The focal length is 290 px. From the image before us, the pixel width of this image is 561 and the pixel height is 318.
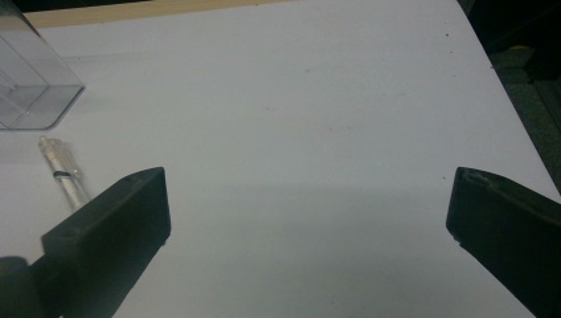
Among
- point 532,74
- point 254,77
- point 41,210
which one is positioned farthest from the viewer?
point 532,74

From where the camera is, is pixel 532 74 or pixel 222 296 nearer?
pixel 222 296

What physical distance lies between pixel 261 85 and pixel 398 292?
7.13 inches

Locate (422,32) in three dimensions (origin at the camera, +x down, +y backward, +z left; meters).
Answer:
(-0.115, -0.260, -0.130)

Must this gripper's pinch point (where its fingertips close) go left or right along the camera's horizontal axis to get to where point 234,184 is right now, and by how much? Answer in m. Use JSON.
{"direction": "left", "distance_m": 0.038}

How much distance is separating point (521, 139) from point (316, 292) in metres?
0.16

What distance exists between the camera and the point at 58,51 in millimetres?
343

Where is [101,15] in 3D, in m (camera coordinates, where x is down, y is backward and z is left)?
(-0.198, -0.395, 0.247)

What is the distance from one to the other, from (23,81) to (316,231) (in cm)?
29.2

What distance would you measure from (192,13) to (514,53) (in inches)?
52.27

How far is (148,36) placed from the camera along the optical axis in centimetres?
32.7

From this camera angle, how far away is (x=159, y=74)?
0.28m

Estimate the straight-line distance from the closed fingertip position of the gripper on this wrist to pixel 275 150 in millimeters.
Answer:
89

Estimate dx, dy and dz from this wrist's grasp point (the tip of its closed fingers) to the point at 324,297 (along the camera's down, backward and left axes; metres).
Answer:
(0.061, -0.027, -0.013)

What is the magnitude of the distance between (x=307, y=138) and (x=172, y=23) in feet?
0.81

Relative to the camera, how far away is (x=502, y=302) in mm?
128

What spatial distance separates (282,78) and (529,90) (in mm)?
1314

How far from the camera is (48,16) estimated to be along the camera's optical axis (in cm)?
41.4

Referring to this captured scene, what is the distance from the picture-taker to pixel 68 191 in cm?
19.9

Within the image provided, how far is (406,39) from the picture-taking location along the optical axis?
0.26 meters

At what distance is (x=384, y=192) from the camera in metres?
0.17

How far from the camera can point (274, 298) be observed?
0.467ft

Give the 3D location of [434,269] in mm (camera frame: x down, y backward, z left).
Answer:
(55, -140, -76)

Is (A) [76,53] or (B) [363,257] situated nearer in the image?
(B) [363,257]

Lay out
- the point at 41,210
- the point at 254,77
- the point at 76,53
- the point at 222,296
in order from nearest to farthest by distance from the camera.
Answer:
the point at 222,296 < the point at 41,210 < the point at 254,77 < the point at 76,53

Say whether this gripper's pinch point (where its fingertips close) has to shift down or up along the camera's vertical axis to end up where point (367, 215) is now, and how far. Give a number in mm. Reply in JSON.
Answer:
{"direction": "down", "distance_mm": 25}

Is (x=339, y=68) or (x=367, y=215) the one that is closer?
(x=367, y=215)
